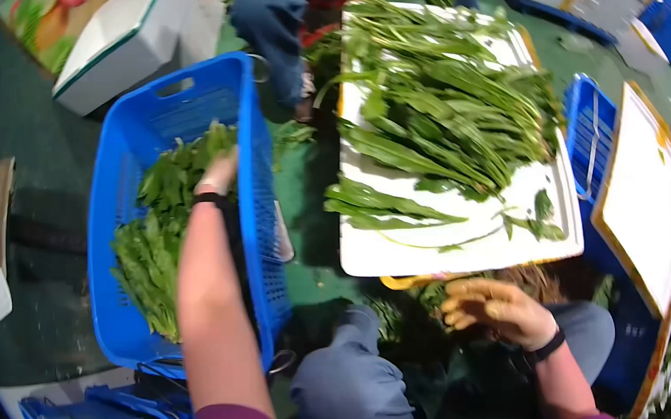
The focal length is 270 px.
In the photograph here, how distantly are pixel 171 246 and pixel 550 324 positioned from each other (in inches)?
25.55

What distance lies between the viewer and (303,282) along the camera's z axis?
0.722m

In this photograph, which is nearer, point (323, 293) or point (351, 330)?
point (351, 330)

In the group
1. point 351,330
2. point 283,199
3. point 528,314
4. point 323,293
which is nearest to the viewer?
point 528,314

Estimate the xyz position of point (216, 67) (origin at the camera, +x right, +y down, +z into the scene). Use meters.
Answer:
(-0.263, -0.301, 0.483)

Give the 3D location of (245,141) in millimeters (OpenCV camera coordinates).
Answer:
(-146, -108, 409)

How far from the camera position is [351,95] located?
17.26 inches

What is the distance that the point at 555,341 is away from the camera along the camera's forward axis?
0.788 feet

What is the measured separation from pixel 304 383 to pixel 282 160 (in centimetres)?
65.8

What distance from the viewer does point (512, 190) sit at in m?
0.408

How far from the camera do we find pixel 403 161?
1.210 feet

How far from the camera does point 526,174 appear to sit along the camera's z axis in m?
0.414

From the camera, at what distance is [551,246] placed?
0.364m

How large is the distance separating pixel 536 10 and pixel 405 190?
5.336ft

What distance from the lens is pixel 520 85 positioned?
1.312 ft

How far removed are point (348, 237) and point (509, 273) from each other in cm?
50.1

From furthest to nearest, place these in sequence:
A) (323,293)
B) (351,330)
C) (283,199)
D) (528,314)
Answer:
(283,199) → (323,293) → (351,330) → (528,314)

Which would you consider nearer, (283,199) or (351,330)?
(351,330)

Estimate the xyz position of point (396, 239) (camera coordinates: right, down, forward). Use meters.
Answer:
(0.091, 0.046, 0.397)

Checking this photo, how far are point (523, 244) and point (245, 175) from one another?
478mm

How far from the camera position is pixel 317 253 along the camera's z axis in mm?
741

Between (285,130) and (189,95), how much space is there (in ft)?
1.139
